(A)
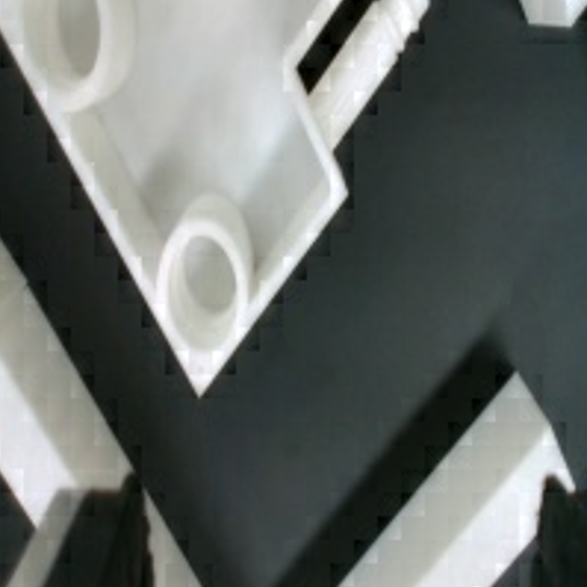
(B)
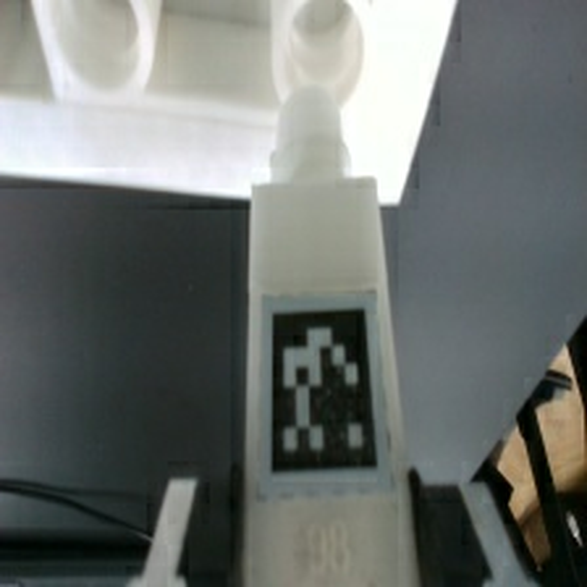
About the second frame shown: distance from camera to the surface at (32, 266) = 8.4 inches
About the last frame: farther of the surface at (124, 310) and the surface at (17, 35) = the surface at (124, 310)
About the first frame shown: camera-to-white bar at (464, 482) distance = 7.8 inches
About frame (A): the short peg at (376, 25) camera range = 6.6 inches
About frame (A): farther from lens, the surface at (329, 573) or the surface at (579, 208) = the surface at (329, 573)
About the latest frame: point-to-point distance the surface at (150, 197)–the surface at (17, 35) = 2.5 inches
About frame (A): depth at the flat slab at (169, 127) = 7.4 inches
